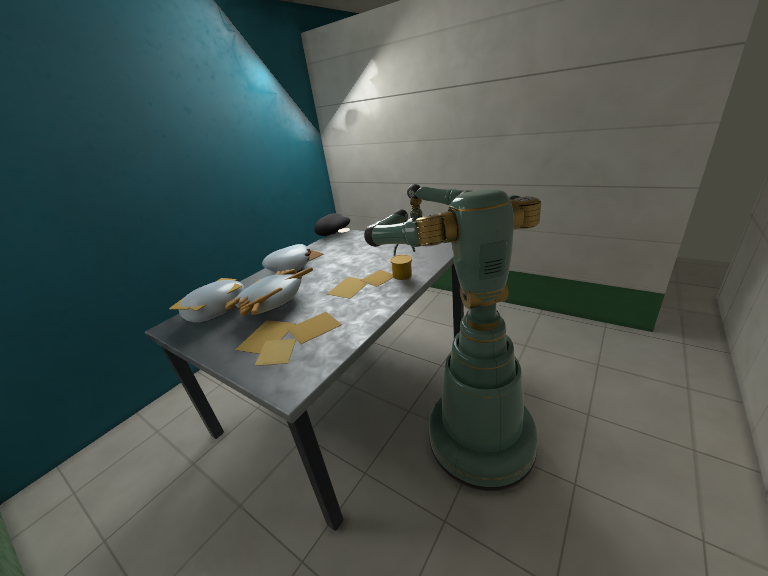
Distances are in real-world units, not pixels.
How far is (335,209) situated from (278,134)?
84.0 centimetres

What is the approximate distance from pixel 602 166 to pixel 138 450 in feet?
9.80

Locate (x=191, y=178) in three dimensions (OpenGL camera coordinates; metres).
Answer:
(-1.195, 0.680, -2.094)

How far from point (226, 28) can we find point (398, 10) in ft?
3.53

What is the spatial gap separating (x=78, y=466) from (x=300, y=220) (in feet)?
6.80

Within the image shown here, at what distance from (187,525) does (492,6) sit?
294.3 centimetres

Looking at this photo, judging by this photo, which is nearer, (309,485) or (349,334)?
(349,334)

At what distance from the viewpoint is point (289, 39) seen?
247.3cm

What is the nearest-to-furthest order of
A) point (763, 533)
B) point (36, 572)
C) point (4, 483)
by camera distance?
1. point (763, 533)
2. point (36, 572)
3. point (4, 483)

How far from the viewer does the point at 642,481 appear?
137.7 centimetres

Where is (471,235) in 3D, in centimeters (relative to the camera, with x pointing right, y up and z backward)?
(27.3, 16.4, -105.3)

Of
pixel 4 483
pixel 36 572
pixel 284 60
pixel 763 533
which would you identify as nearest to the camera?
pixel 763 533

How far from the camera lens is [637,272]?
6.650 feet

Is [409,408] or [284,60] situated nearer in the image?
[409,408]

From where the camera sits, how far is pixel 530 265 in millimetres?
2379

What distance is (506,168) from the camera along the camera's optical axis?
2.17 metres

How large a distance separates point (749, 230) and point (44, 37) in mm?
3802

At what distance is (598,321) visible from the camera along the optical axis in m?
2.29

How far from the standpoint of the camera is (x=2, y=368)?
1569 millimetres

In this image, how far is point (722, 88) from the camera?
4.935 feet

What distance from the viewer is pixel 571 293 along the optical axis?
2303mm

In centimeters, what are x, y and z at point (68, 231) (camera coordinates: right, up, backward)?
(-156.3, 28.0, -167.1)
